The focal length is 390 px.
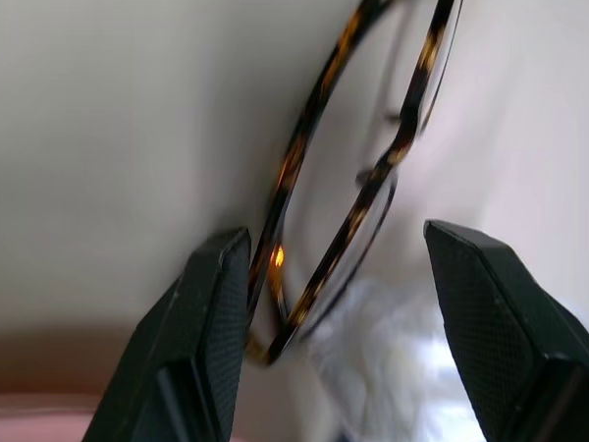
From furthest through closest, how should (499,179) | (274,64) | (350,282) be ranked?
(499,179) → (350,282) → (274,64)

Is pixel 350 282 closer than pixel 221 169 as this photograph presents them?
No

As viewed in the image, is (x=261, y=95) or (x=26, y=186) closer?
(x=26, y=186)

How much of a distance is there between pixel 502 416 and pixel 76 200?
91 mm

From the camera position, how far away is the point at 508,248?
0.248 feet

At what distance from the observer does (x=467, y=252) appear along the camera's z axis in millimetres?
78

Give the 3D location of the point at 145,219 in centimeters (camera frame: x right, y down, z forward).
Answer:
(-3.4, 0.0, 9.0)

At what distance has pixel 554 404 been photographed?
0.06 metres

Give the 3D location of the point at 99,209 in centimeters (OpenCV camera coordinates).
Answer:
(-4.2, -0.2, 8.3)

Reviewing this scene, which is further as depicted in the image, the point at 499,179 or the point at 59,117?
the point at 499,179

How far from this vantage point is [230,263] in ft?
0.26

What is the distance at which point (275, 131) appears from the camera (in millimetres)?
102

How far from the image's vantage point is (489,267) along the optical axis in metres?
0.07

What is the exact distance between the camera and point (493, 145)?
0.17m

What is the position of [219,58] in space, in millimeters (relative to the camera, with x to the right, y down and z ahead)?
(-17, -38, 90)

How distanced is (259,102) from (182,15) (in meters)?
0.03

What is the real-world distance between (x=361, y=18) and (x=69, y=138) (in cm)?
8.2

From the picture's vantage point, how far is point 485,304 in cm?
7.0

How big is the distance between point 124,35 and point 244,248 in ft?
0.17

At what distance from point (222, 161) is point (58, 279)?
0.04 m

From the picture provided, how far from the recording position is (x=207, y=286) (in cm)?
7.1

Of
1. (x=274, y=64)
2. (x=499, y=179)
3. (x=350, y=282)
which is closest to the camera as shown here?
(x=274, y=64)

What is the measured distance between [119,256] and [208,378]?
40 mm
